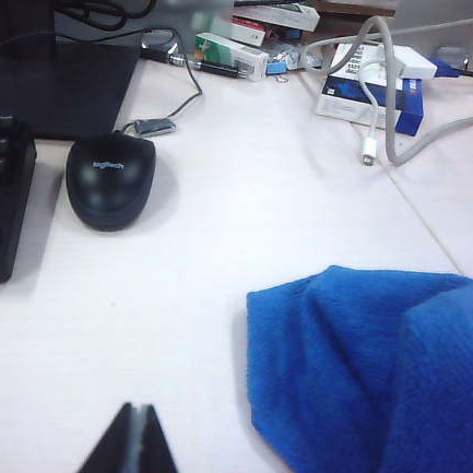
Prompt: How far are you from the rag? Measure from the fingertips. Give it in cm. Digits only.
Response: 16.4

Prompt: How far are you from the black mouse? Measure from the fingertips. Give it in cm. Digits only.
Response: 23.8

